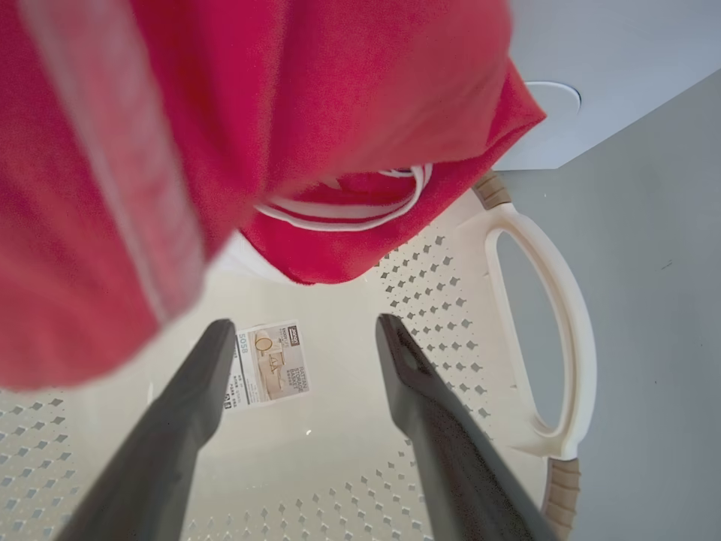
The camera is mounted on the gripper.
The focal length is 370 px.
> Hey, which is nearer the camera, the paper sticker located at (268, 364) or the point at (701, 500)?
The paper sticker located at (268, 364).
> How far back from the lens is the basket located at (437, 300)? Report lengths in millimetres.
About 223 mm.
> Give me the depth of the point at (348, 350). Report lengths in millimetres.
About 292 mm.
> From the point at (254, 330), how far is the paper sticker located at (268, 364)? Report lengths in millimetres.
About 28 mm.
